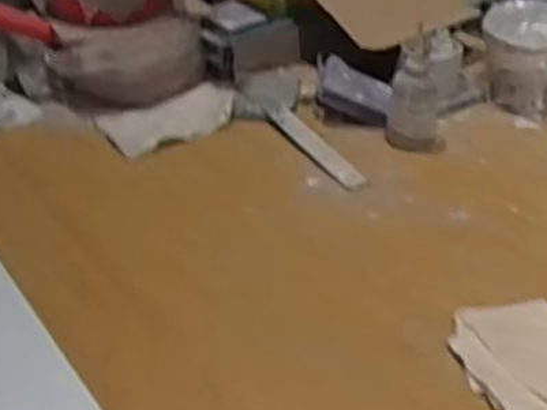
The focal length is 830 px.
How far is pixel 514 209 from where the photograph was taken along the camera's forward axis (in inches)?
37.83

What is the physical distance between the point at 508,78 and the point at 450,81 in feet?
0.25

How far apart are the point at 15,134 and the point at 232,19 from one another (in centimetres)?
39.8

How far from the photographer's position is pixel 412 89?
3.423 ft

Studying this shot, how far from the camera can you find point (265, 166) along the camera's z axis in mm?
1045

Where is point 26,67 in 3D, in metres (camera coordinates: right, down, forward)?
(-0.386, -0.216, 1.273)

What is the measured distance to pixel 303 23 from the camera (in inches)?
51.27

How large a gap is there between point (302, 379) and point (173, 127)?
1.707 feet

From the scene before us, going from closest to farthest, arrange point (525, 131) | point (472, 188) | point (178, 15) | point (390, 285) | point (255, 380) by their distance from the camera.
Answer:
point (255, 380) < point (390, 285) < point (472, 188) < point (525, 131) < point (178, 15)

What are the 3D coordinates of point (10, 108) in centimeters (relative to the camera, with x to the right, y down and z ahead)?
(-39.3, -14.5, 121.3)

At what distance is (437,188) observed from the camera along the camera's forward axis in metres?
1.00

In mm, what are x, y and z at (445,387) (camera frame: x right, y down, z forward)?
(149, 159, 731)

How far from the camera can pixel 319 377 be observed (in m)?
0.73

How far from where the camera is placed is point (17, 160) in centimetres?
99.0

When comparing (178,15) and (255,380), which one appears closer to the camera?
(255,380)

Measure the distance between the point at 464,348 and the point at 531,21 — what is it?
0.57 meters

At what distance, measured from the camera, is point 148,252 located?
0.87 metres

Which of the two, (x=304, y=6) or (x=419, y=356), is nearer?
(x=419, y=356)

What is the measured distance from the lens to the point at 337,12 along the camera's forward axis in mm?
1468

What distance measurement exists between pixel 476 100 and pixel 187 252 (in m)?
0.53

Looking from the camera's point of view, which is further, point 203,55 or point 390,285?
point 203,55

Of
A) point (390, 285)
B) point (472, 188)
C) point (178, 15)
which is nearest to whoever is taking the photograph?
point (390, 285)

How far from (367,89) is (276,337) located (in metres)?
0.48
